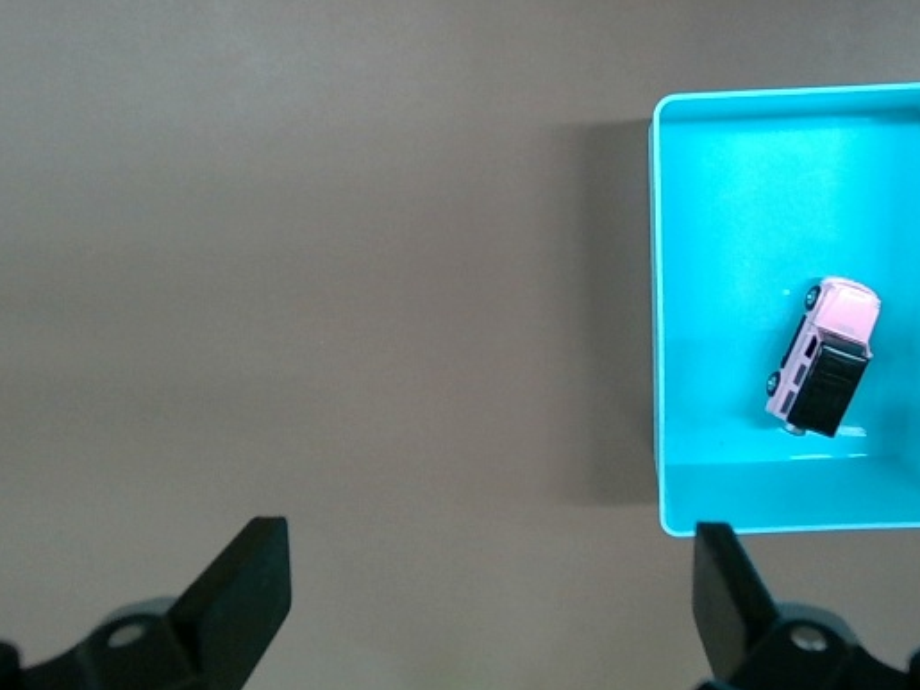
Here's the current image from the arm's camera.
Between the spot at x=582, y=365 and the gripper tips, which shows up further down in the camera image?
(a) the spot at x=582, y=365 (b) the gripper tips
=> (b) the gripper tips
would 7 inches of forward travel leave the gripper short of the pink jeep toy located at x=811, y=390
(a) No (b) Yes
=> (b) Yes
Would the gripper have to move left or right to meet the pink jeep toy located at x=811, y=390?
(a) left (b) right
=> (b) right
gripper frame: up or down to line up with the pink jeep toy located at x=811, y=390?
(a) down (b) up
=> (a) down
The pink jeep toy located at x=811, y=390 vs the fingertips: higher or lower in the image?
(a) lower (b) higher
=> (b) higher
